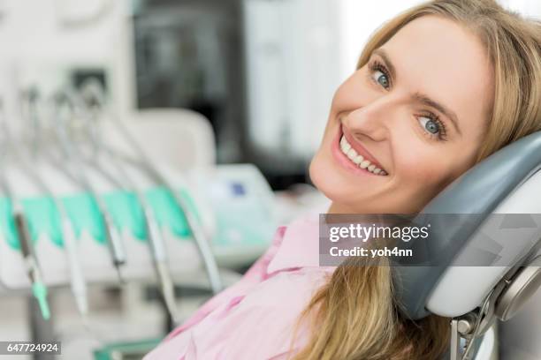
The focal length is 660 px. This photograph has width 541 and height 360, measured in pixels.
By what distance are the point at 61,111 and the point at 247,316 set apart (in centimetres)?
82

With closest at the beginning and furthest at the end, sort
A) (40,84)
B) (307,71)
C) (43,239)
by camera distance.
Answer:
(43,239) → (40,84) → (307,71)

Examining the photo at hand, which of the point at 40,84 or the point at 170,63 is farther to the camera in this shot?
the point at 170,63

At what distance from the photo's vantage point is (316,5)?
8.36 feet

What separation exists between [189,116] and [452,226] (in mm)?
1140

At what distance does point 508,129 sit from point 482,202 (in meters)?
0.10

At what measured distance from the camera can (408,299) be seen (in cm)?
55

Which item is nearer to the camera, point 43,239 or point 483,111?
point 483,111

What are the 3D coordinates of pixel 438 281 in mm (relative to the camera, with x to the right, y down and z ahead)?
(134, 81, 524)

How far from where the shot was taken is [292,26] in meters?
2.58

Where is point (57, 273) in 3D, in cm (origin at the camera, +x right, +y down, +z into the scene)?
(-28, 12, 85)

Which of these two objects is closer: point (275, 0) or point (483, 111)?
point (483, 111)

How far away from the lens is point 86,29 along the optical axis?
5.20ft

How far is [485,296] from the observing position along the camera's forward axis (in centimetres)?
53

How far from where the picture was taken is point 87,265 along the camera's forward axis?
883 mm

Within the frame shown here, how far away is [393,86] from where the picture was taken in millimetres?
601

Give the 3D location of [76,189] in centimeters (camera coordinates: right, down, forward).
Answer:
(-29, 1, 97)

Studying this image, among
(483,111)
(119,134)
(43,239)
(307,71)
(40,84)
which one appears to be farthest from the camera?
(307,71)

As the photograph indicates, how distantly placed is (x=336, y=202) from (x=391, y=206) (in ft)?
0.23

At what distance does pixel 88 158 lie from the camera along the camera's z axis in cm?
110

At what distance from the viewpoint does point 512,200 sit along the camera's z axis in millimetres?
494

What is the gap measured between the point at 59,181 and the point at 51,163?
0.08m

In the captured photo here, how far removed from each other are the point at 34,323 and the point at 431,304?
51 centimetres
